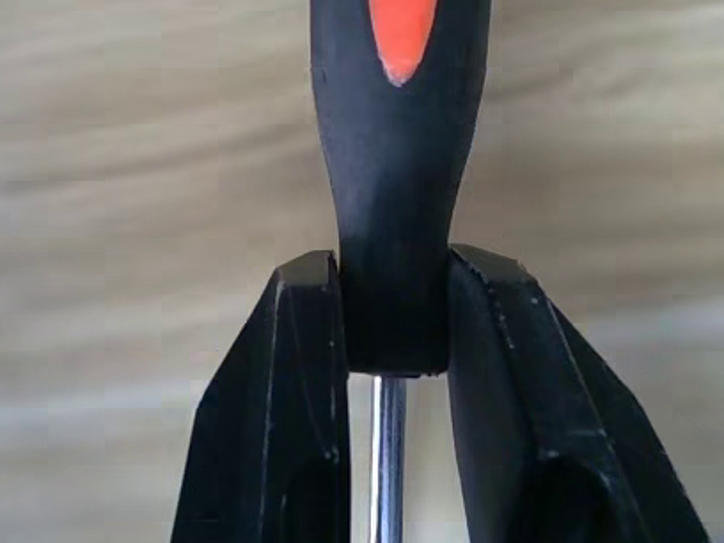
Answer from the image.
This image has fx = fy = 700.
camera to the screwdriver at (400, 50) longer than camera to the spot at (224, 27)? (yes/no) no
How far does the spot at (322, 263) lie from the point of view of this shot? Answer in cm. approximately 9.6 centimetres
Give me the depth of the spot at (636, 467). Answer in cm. approximately 6.8 centimetres
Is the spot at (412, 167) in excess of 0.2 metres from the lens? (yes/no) no
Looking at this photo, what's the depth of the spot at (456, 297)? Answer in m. approximately 0.094 metres
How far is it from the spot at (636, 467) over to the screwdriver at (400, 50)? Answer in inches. approximately 2.2 inches
